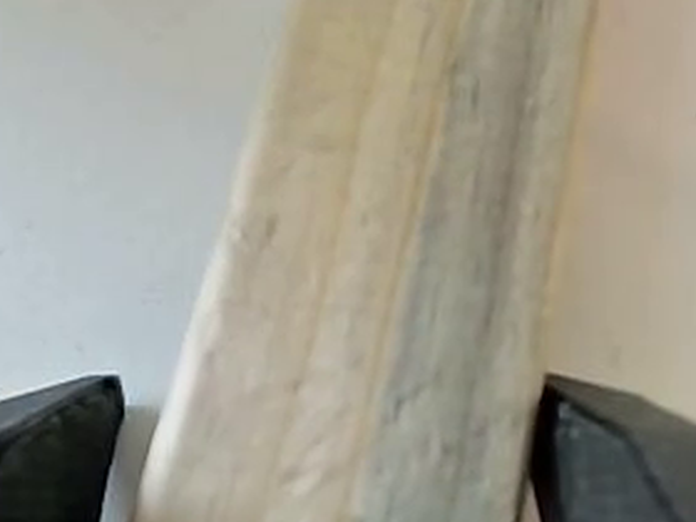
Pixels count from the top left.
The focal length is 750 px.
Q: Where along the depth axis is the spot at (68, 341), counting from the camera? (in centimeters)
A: About 10.5 cm.
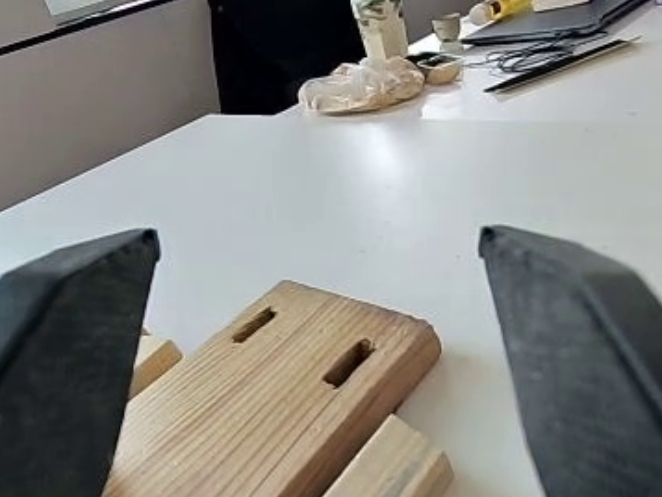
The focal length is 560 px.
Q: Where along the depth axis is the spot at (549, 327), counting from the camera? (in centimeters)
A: About 7.7 cm.
